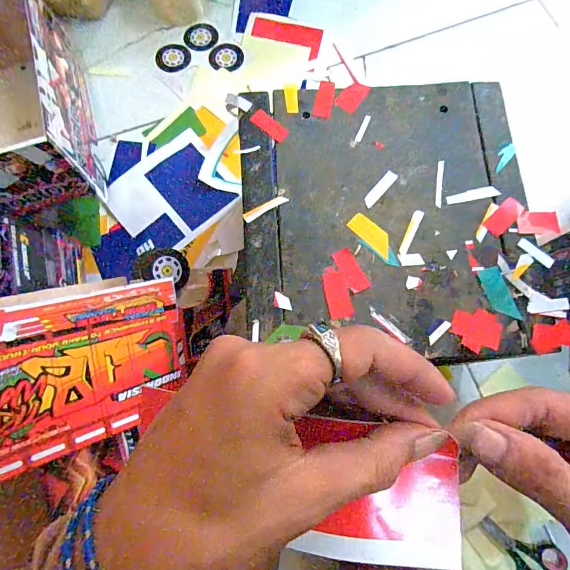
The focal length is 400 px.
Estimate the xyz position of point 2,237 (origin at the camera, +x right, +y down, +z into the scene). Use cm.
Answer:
(-31.2, -5.2, 43.8)

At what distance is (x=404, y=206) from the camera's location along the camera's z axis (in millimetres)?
373

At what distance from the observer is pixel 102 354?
1.195 feet

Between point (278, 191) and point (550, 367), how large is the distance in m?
0.453

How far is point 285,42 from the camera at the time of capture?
0.649 meters

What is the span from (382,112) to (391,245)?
0.141 meters

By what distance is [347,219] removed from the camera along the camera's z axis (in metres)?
0.371

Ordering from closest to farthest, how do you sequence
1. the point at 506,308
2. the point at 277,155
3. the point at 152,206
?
1. the point at 506,308
2. the point at 277,155
3. the point at 152,206

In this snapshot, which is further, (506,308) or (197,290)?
(197,290)

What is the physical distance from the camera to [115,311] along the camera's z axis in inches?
14.58

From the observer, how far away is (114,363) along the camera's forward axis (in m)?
0.372

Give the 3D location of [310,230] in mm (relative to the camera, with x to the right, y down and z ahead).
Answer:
(23, -51, 369)

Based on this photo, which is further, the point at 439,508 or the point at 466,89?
the point at 466,89

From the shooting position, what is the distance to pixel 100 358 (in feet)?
1.193

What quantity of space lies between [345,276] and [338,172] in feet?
0.341

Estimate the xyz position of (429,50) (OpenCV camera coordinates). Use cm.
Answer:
(23.7, -38.4, 65.2)

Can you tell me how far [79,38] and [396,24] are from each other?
51.2cm

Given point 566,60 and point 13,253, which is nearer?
point 13,253

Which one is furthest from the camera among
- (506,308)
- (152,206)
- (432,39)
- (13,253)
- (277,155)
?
(432,39)

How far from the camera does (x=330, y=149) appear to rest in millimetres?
389

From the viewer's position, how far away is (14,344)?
32.1 centimetres

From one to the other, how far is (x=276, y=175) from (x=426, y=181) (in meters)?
0.144

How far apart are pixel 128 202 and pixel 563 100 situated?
0.675m
